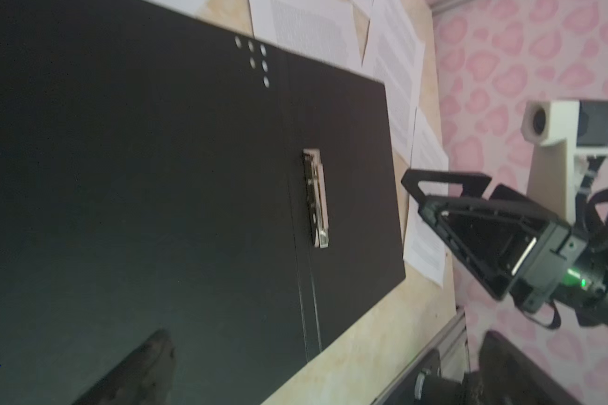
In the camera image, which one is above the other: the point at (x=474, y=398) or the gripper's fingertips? The gripper's fingertips.
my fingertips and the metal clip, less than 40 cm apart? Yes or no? Yes.
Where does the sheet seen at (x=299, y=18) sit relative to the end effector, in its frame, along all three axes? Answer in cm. Left: 2.4 cm, up: 7.0 cm, forward: 33.9 cm.
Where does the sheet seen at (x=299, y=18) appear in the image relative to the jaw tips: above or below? Above.
